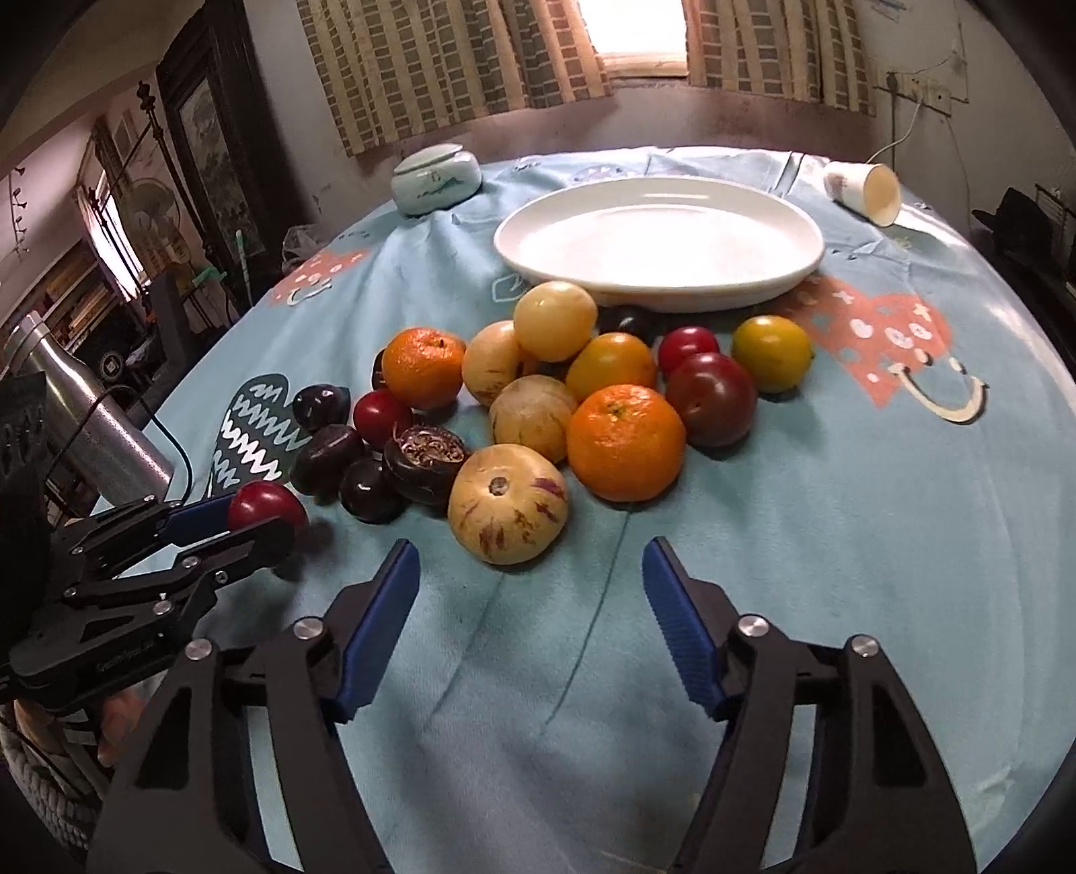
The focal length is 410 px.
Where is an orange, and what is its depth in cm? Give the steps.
Location: (625, 435)
Edge pixels: (567, 443), (685, 443)
Span in pixels = 685 − 567 = 118 px
Real span ≈ 4.5 cm
Depth = focal length × real span / span in pixels = 410 × 4.5 / 118 = 15.6 cm
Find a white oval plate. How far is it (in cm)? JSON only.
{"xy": [666, 244], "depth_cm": 29.4}
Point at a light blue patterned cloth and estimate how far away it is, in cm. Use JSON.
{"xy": [532, 733], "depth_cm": 11.0}
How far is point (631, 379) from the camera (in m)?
0.177
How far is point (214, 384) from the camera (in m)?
0.333
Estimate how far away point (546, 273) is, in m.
0.229
